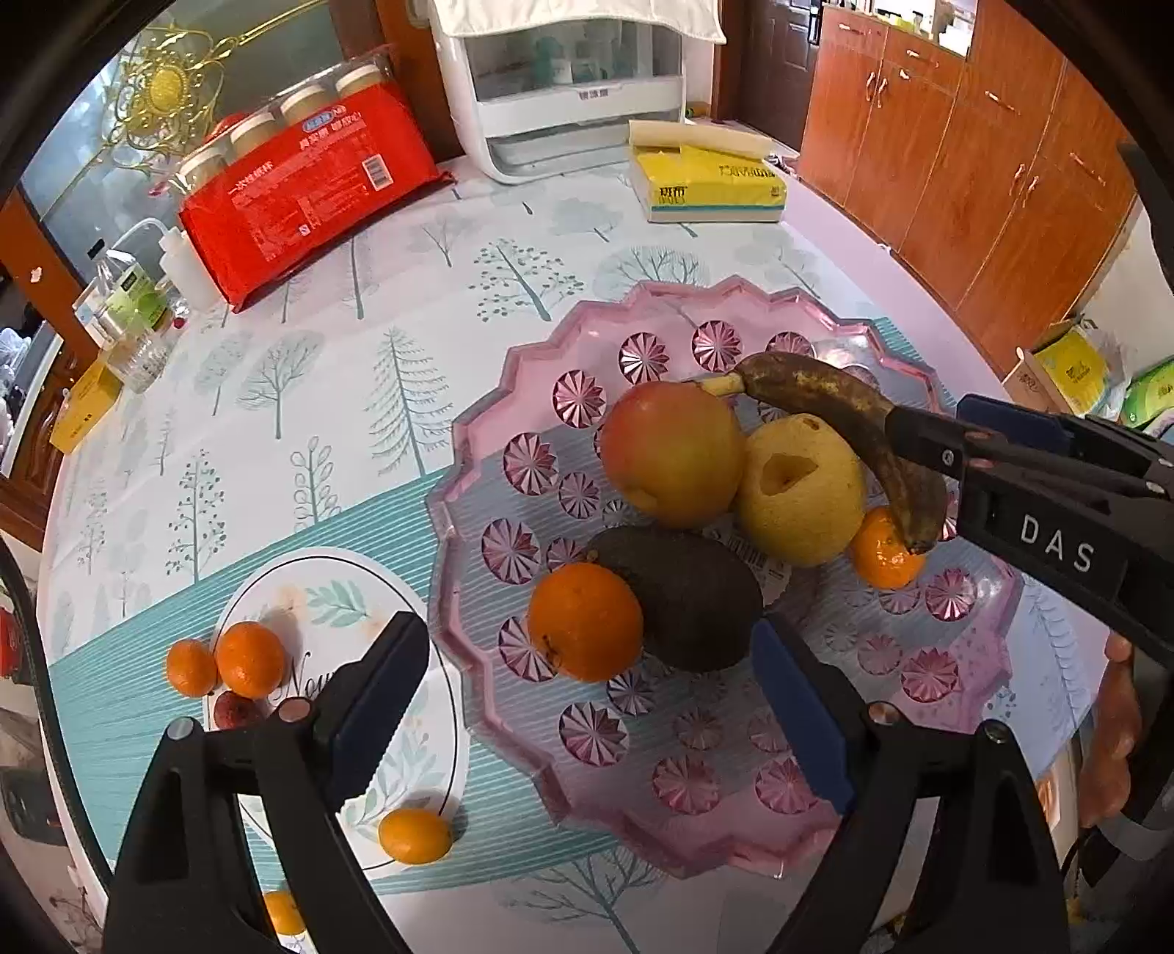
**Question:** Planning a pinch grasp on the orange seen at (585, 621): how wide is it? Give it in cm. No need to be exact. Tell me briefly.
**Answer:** The orange seen at (585, 621) is approximately 4 cm in width.

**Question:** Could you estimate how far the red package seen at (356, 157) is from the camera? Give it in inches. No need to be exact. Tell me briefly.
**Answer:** The depth of the red package seen at (356, 157) is 13 in.

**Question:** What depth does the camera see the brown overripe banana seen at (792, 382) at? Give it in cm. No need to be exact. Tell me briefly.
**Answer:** From the lens, the brown overripe banana seen at (792, 382) is about 20 cm away.

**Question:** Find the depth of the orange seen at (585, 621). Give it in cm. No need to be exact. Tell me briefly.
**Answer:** The orange seen at (585, 621) is at a depth of 15 cm.

